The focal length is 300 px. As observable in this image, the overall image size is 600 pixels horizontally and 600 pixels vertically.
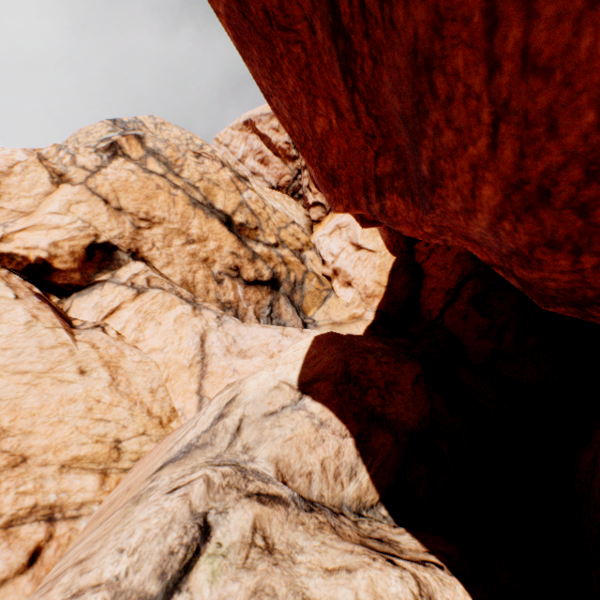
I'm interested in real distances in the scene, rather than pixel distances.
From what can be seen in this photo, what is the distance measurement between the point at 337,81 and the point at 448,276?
730 inches

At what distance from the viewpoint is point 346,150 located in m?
3.24

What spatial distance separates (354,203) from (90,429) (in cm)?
960

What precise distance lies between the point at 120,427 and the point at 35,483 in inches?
86.9

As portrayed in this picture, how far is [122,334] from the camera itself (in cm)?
1279

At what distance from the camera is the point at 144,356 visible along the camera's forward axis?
11844mm

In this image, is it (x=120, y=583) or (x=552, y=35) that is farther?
(x=120, y=583)

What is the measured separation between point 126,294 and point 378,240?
16382 millimetres

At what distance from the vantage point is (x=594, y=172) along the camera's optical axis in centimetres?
128

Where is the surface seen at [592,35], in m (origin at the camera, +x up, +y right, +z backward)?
(0.89, 0.98, -1.01)

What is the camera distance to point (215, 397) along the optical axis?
7.04 metres

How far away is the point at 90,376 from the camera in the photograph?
977 cm

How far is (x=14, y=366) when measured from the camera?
916cm

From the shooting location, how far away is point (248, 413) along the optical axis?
5.77 metres

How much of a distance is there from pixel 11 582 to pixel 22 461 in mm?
2613

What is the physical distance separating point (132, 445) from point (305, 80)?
10054mm

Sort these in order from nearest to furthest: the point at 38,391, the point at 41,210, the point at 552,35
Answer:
1. the point at 552,35
2. the point at 38,391
3. the point at 41,210

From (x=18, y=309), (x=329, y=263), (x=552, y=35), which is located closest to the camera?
(x=552, y=35)

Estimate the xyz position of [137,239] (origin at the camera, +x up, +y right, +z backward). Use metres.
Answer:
(3.24, -8.73, -16.09)

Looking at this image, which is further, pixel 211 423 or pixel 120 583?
pixel 211 423

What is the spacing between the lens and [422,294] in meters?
20.3

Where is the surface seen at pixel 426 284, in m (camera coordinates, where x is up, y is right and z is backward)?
(1.03, 8.43, -20.05)

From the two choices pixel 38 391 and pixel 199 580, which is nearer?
pixel 199 580
